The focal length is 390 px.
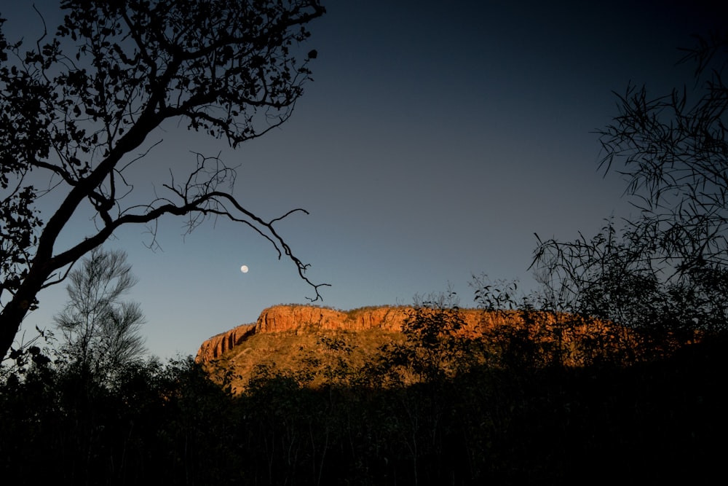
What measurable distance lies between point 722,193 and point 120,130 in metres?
6.77

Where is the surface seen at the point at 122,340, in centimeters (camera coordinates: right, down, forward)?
(-1922, 777, 3088)

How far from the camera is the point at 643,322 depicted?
13695 millimetres

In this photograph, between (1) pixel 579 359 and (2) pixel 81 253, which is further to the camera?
(1) pixel 579 359

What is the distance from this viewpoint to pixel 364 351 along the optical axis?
77438 mm

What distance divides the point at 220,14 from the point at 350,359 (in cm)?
6744

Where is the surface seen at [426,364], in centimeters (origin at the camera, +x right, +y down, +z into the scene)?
(367, 709, 2259)

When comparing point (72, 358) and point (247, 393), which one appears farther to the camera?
point (247, 393)

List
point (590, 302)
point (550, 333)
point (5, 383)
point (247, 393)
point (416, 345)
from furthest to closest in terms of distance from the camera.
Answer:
point (247, 393)
point (416, 345)
point (550, 333)
point (590, 302)
point (5, 383)

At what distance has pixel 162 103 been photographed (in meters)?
4.17

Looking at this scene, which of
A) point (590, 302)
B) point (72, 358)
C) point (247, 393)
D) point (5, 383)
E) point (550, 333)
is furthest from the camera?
point (247, 393)

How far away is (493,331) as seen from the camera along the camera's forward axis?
19.6m

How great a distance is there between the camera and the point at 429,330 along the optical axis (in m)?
21.9

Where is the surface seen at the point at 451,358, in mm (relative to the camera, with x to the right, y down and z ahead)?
(5287, 6932, 23359)

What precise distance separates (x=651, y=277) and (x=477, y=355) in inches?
579

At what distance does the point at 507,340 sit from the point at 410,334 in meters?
5.60

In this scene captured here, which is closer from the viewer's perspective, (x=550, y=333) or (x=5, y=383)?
(x=5, y=383)

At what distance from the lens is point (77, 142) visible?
4.88 metres

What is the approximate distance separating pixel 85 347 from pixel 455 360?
2629 cm

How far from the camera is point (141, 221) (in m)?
4.13

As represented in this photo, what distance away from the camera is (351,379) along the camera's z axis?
3819 centimetres

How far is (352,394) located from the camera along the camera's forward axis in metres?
41.3

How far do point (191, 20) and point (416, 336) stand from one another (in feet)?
67.6
